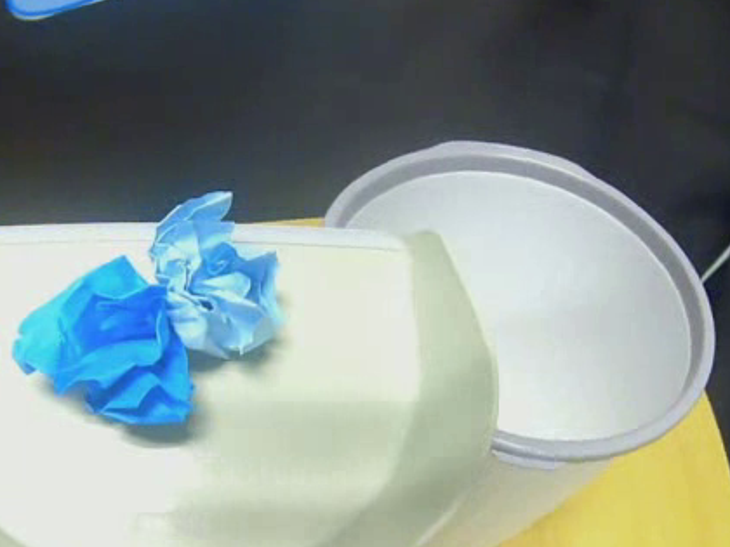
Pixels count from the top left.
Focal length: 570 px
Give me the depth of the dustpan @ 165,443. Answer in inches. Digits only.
5.8
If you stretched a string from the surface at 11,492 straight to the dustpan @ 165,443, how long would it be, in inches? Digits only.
2.0
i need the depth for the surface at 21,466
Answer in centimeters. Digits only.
12.9
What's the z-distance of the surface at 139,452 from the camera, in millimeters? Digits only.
144
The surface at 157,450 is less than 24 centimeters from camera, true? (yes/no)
Yes
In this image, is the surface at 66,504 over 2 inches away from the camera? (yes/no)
Yes
